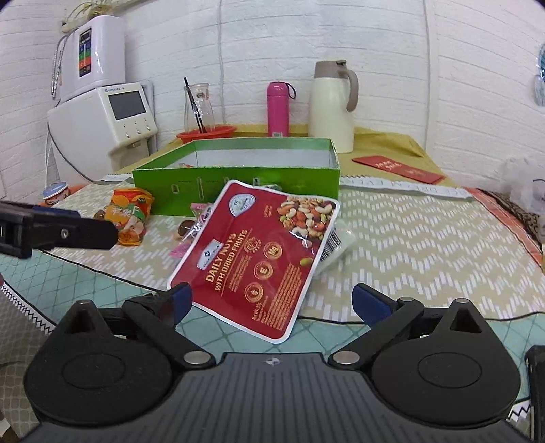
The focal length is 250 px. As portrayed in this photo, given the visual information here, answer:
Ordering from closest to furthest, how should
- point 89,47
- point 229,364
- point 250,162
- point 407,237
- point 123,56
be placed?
point 229,364 < point 407,237 < point 250,162 < point 89,47 < point 123,56

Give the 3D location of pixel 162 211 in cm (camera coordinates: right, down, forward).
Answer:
(-15.4, -1.4, 33.5)

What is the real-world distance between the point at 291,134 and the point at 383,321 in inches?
29.76

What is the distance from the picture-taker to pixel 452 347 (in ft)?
0.166

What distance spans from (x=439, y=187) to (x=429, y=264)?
0.270 metres

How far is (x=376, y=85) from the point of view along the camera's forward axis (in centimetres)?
64.2

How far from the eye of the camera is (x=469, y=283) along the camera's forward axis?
0.184 m

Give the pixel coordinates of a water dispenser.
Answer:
(102, 112)

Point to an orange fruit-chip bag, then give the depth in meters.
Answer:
(131, 215), 0.290 meters

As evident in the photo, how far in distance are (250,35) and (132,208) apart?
2.221 ft

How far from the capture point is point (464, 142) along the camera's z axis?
0.632 m

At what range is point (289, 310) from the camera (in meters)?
0.172

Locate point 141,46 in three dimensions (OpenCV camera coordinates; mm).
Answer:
(-508, -677, 711)

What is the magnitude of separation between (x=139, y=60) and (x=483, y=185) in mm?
1366

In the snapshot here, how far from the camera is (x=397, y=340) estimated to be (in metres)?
0.066

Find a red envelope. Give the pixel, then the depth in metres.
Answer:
(399, 169), 0.506 metres

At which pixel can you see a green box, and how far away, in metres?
(165, 190), 0.317 metres

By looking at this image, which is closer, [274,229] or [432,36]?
[274,229]

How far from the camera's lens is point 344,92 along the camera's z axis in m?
0.585

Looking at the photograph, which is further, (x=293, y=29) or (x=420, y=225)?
(x=293, y=29)

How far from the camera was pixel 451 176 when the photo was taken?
0.694m
